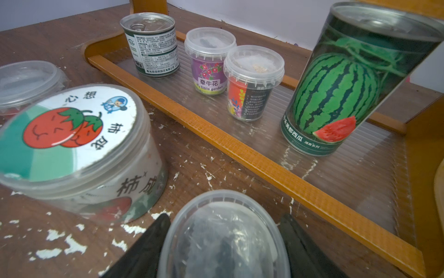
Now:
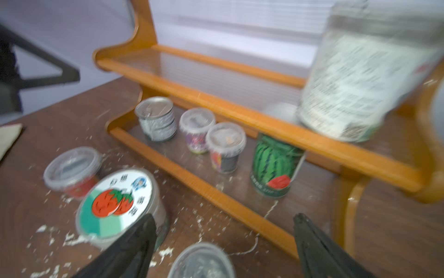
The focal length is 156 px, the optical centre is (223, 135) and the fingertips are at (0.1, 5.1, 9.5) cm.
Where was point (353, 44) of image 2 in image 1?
out of view
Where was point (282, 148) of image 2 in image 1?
[376, 56]
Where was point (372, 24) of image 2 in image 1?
out of view
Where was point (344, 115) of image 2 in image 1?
out of view
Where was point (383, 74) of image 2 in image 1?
out of view
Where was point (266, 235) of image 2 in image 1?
[310, 203]
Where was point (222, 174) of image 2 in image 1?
[242, 121]
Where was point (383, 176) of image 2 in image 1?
out of view
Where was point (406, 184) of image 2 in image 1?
out of view
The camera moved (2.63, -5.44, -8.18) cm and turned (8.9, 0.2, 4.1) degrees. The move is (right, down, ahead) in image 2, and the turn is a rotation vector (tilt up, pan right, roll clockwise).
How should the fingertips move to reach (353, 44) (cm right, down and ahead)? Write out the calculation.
Same point in image 1: out of view, so can't triangulate
Depth by eye ~ 11.8 cm
Right of the camera ~ 9.9 cm
Down from the camera ~ -6.4 cm
Offset = (right, down, depth) - fingertips = (9.9, -6.4, 11.8) - (0.1, 5.1, 9.5) = (9.8, -11.5, 2.3) cm
Between the fingers? no
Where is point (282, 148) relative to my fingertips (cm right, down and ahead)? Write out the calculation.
Same point in image 1: (376, 56)
Lens distortion: small
Without the rotation = (376, 56) rotated by (-8.9, -0.2, -4.1) degrees = (360, 75)
Parallax in x = 360 - 282 = 78 px
Pixels from centre = 360 - 223 = 137 px
Depth = (focal length * move right - pixels from centre * move ahead) / parallax = (156 * 2.63 - 137 * (-8.18)) / 78 = (410.28 - (-1120.66)) / 78 = 1530.94 / 78 = 19.6 cm
Right of the camera = (x - centre x) * depth / focal length = (282 - 223) * 19.6 / 156 = 7.4 cm
Down from the camera = (y - centre y) * depth / focal length = (148 - 135) * 19.6 / 156 = 1.6 cm
Offset = (right, down, depth) - fingertips = (7.4, 1.6, 19.6) - (0.1, 5.1, 9.5) = (7.3, -3.5, 10.1) cm
Between the fingers? no
